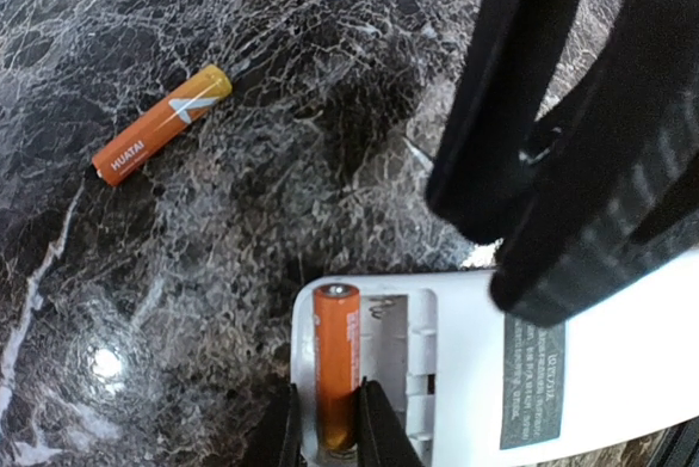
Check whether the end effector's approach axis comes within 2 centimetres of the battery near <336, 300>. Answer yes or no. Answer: no
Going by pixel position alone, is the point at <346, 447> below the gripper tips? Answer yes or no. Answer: yes
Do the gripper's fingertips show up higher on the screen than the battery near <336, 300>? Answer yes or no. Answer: no
